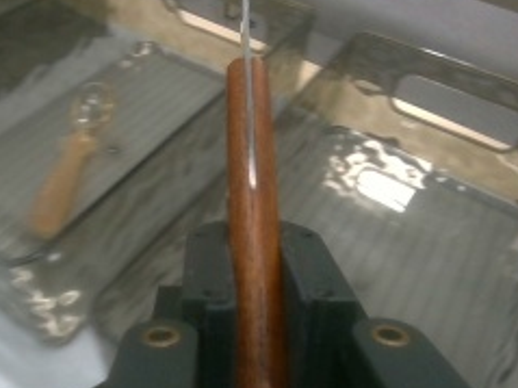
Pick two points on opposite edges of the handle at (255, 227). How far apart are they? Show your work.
Real span: about 1.2 cm
Edge pixels: (228, 228), (280, 227)
Apparent span = sqrt((280 - 228)^2 + (228 - 227)^2) = 52 px
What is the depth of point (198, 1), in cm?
36.4
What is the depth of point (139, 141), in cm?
33.1
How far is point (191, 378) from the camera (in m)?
0.061
